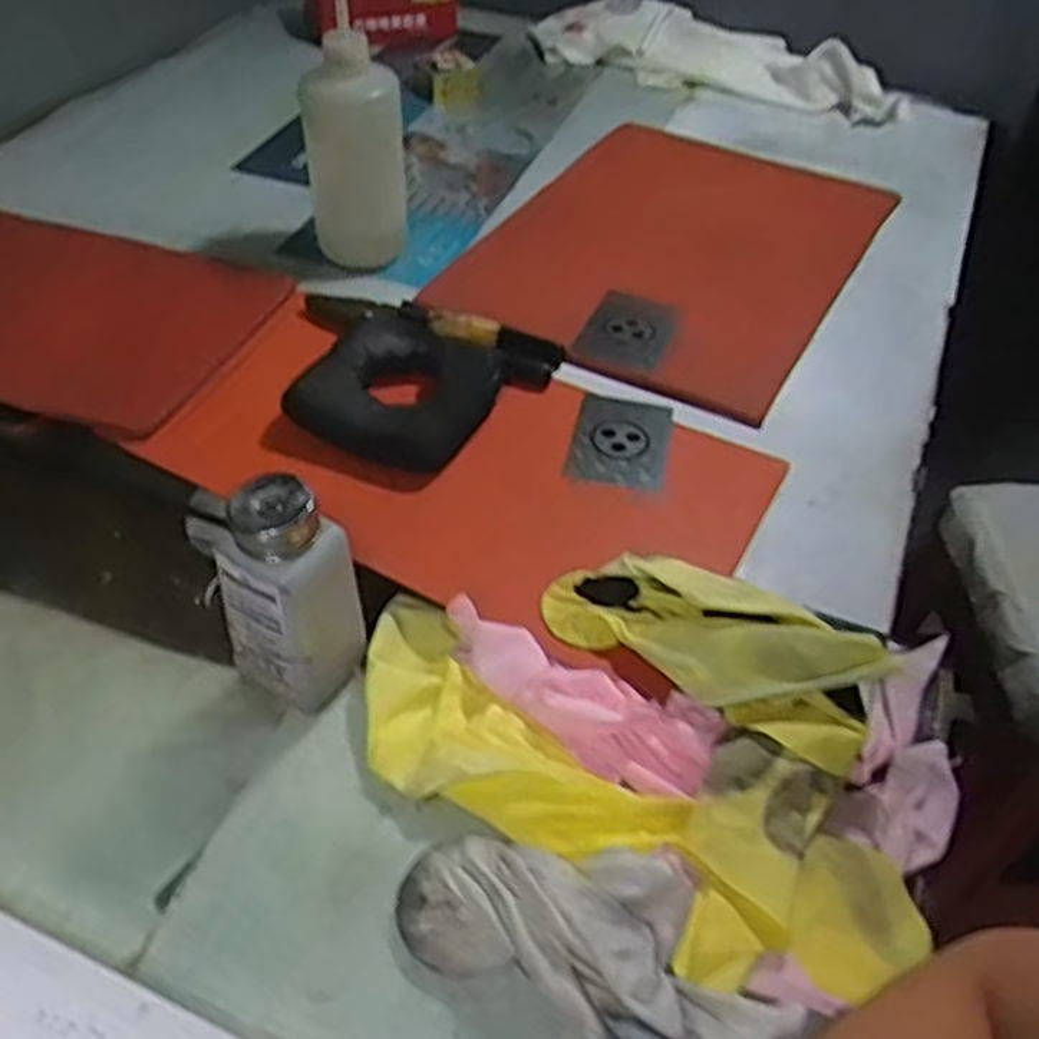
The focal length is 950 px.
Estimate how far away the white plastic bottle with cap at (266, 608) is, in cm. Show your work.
Opposite edges: (246, 482), (328, 702)
Physical span ~ 11.7 cm
Apparent span = sqrt((328 - 246)**2 + (702 - 482)**2) = 235 px
Distance = focal length * physical span / apparent span = 950 * 11.7 / 235 = 47.3 cm
